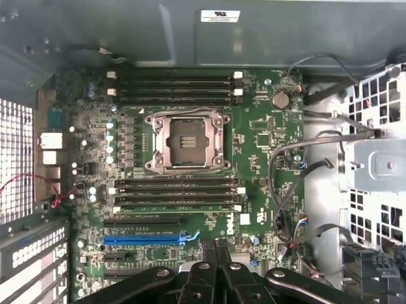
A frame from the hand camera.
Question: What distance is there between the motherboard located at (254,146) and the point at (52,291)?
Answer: 28.0 centimeters.

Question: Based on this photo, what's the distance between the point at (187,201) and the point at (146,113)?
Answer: 11.9 centimeters.

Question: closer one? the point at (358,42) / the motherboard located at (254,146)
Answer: The point at (358,42).

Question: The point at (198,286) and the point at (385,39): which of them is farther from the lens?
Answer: The point at (385,39).

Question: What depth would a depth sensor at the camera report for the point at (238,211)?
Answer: 31.0 centimeters.

